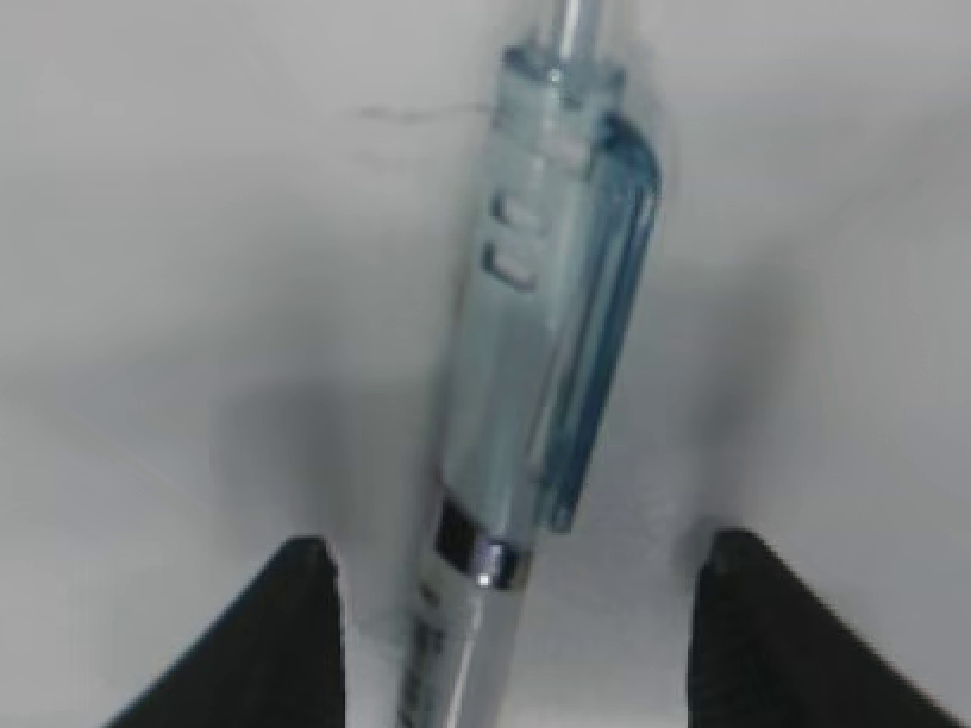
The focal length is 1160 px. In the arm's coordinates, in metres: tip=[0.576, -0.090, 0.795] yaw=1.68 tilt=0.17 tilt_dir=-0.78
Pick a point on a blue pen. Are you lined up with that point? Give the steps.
Blue pen: pixel (517, 443)
Going straight down, the gripper lands at: (508, 569)
Error right in the picture ≈ 0.001 m
Error up in the picture ≈ 0.017 m
Picture right, in the arm's axes = (cos(yaw), sin(yaw)) = (cos(1.68), sin(1.68)) = (-0.109, 0.994)
Picture up, in the arm's axes = (-sin(yaw), cos(yaw)) = (-0.994, -0.109)
Move = error right × picture right + error up × picture up = 0.001 × (-0.109, 0.994) + 0.017 × (-0.994, -0.109) = (-0.017, -0.001) m
Goal = tip + move = (0.576, -0.090) + (-0.017, -0.001) = (0.559, -0.091) m
Distance to move = √((-0.017)² + (-0.001)²) = 0.017 m
Lined up (within 0.02 m)? 0.017 < 0.02, so yes
